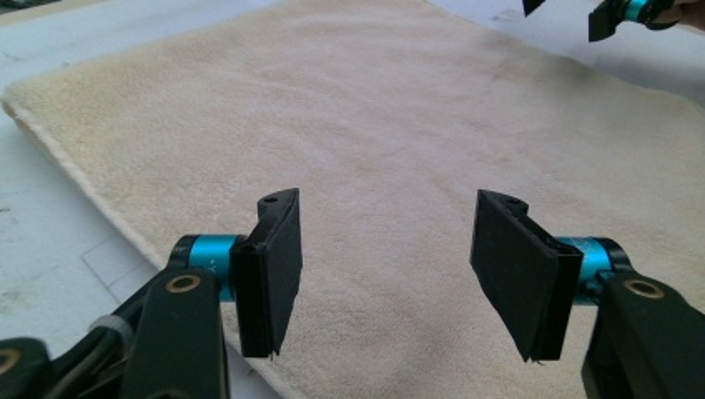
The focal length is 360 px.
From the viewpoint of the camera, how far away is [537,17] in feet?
1.35

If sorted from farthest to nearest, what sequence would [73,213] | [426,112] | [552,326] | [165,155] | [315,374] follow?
1. [426,112]
2. [165,155]
3. [73,213]
4. [315,374]
5. [552,326]

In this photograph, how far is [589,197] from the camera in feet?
0.73

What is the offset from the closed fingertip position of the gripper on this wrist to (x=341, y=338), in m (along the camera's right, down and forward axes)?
(-0.014, 0.051, 0.039)

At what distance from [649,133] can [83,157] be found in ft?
1.25

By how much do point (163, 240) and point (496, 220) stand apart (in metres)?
0.15

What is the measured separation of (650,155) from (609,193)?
6.3 cm

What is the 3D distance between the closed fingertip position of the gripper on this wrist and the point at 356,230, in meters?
0.08

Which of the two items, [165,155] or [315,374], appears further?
[165,155]

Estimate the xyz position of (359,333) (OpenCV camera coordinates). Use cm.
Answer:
(0.3, 5.7, 15.5)

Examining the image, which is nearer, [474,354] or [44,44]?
[474,354]

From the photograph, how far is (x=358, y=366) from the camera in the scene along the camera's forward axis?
0.14 meters

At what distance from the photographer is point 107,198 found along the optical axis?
7.40 inches

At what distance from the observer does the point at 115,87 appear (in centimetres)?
23.8

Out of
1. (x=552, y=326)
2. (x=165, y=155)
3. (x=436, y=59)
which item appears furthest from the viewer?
(x=436, y=59)

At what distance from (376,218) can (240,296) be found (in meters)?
0.13

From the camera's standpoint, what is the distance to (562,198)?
21.8 cm

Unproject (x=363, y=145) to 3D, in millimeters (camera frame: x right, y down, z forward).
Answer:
(7, -35, 234)

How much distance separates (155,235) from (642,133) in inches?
13.12

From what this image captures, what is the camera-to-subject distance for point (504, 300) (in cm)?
8.5

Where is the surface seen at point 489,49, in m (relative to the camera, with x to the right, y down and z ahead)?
(0.123, -0.136, 0.324)

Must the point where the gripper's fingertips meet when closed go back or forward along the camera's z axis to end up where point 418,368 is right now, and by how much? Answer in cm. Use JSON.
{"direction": "forward", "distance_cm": 3.4}

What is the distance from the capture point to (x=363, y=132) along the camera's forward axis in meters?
0.24

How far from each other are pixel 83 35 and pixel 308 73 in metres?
0.20

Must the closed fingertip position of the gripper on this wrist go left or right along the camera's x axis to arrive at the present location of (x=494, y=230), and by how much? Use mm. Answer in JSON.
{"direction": "right", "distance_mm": 27}

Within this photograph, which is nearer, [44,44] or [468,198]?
[468,198]

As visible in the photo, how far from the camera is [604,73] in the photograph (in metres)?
0.32
